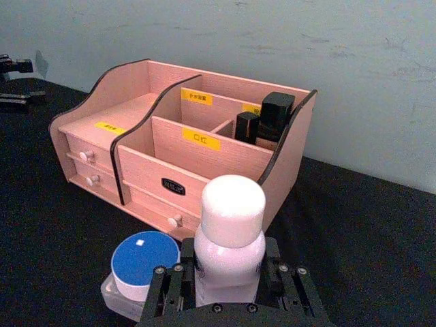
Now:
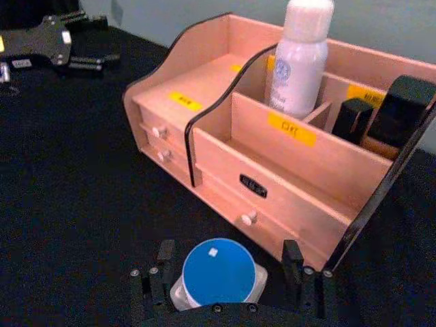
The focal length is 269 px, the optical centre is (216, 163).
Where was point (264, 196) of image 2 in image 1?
[183, 193]
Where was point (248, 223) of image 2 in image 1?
[175, 226]
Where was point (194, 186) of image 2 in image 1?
[124, 204]
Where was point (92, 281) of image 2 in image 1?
[15, 305]
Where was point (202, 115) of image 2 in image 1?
[126, 134]
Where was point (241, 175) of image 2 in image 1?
[162, 179]
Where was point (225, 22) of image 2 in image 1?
[144, 66]
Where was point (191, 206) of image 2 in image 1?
[122, 222]
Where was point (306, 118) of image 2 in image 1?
[213, 130]
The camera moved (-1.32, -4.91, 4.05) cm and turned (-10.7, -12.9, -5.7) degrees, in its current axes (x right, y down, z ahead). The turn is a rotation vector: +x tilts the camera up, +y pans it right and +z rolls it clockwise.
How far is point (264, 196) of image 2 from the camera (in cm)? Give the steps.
In image 1: (183, 193)
Lens distortion: small
Corrected for the turn = (183, 193) rotated by (10.7, 12.9, 5.7) degrees = (244, 142)
Shift in y = 142 - 196 = -54 px
Pixels from centre = 142 - 163 = -21 px
Depth = (focal length * move down - pixels from centre * move ahead) / shift = (269 * (-4.91) - (-21) * 4.05) / (-54) = (-1320.79 - (-85.05)) / (-54) = -1235.74 / (-54) = 22.9 cm
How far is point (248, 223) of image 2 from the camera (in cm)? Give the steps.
In image 1: (175, 226)
Lens distortion: small
Corrected for the turn = (175, 226) rotated by (10.7, 12.9, 5.7) degrees = (233, 173)
Shift in y = 173 - 223 = -50 px
Pixels from centre = 173 - 163 = 10 px
Depth = (focal length * move down - pixels from centre * move ahead) / shift = (269 * (-4.91) - 10 * 4.05) / (-50) = (-1320.79 - 40.5) / (-50) = -1361.29 / (-50) = 27.2 cm
